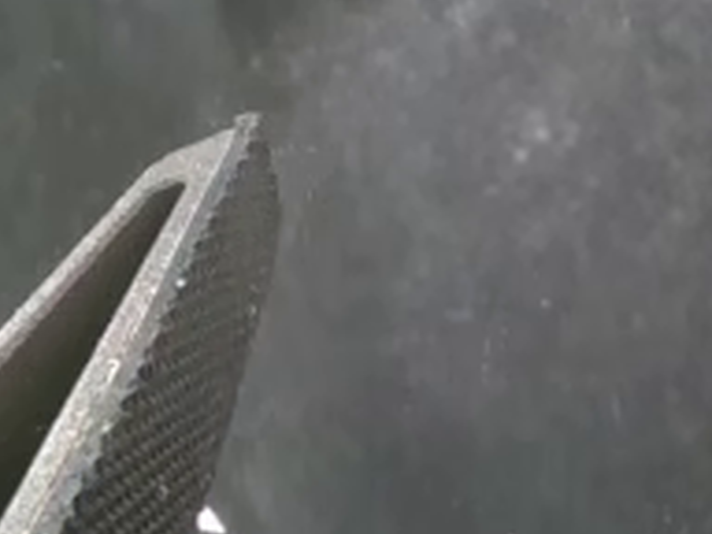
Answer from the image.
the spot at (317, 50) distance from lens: 32.9 cm
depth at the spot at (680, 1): 28.7 cm
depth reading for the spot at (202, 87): 34.1 cm
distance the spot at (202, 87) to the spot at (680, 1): 13.2 cm
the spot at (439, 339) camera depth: 28.6 cm
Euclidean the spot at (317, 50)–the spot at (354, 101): 2.1 cm
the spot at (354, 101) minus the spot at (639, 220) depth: 4.6 cm
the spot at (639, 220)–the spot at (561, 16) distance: 6.1 cm
